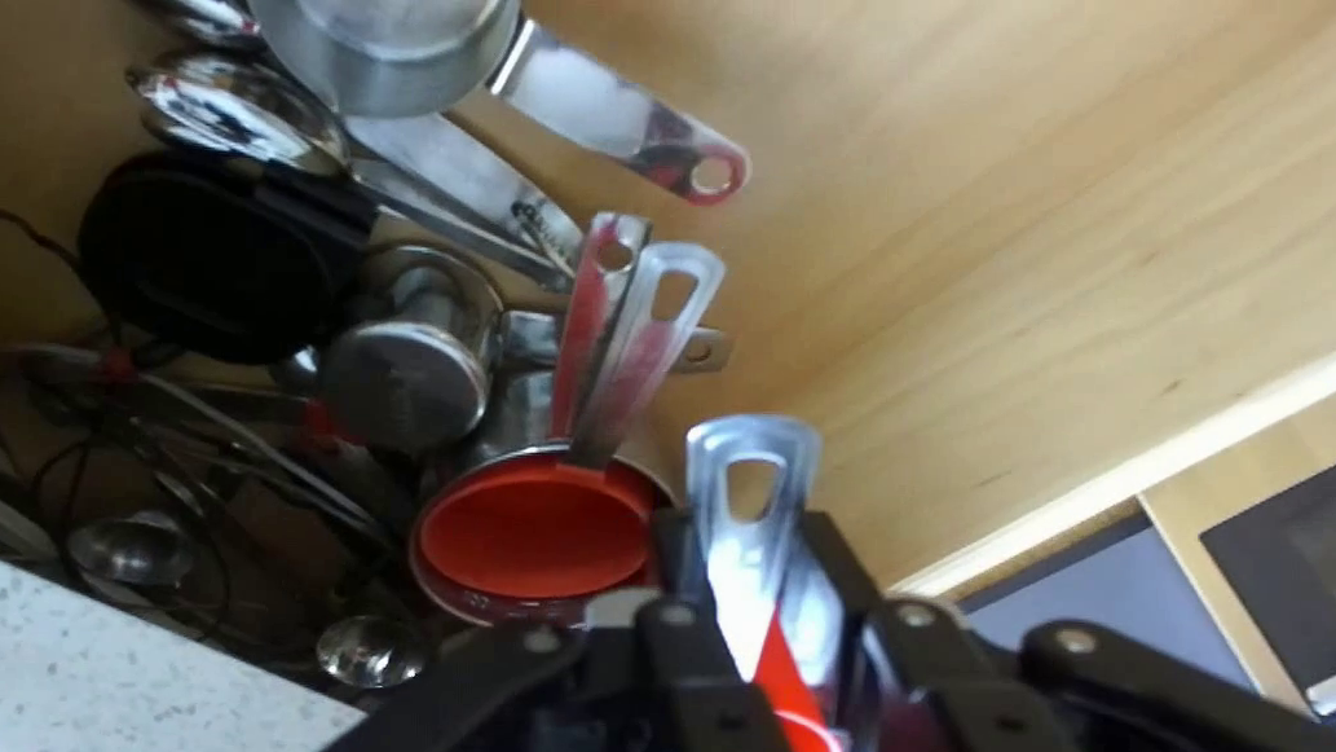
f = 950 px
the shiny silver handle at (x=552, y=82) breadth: 1.6 centimeters
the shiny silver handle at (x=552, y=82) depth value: 20.3 centimeters
